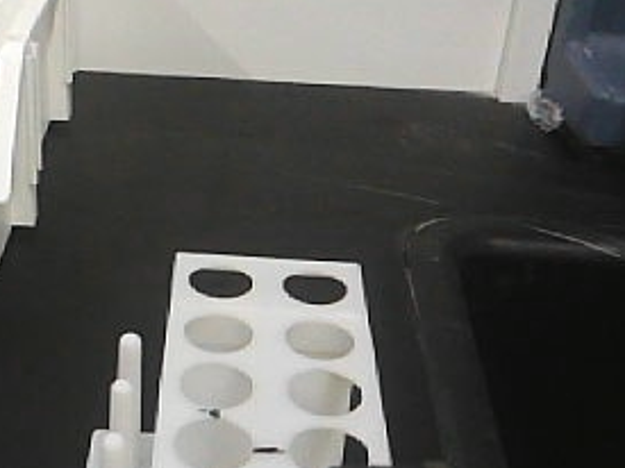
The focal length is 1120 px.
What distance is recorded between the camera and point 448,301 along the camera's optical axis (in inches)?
22.71

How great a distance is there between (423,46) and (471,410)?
1.166 ft

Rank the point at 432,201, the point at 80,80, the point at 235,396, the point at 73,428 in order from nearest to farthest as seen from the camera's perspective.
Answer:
1. the point at 235,396
2. the point at 73,428
3. the point at 432,201
4. the point at 80,80

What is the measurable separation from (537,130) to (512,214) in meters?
0.118

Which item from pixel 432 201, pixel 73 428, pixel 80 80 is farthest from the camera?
pixel 80 80

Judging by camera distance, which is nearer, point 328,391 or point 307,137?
point 328,391

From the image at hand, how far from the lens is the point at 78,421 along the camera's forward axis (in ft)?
1.539

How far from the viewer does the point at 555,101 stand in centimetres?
75.1

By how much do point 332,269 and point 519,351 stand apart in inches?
10.29

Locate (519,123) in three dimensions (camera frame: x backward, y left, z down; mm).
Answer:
(-763, -133, -72)

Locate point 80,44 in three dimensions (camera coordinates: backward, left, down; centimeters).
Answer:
(-78.3, 16.3, -13.4)

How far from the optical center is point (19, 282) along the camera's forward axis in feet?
1.817

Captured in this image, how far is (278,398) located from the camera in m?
0.346

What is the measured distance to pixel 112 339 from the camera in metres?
0.520

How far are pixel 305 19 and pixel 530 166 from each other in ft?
0.609

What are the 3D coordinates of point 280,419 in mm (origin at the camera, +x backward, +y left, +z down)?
(-338, 10, 56)

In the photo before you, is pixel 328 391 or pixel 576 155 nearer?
pixel 328 391

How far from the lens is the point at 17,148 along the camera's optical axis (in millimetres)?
535

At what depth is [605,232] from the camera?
649mm

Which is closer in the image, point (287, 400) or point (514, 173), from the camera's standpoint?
point (287, 400)

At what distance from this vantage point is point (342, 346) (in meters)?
0.373

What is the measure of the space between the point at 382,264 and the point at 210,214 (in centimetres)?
10.1

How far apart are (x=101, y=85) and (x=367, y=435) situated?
493 mm
